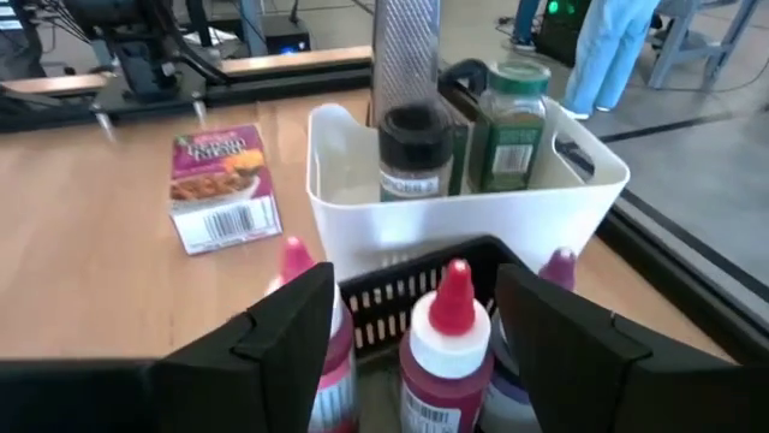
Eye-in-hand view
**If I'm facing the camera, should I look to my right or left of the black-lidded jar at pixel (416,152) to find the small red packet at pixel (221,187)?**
Right.

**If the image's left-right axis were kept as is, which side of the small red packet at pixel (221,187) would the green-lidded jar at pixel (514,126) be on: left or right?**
Right.

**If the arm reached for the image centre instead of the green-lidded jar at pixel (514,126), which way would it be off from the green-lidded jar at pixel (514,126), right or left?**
Left.

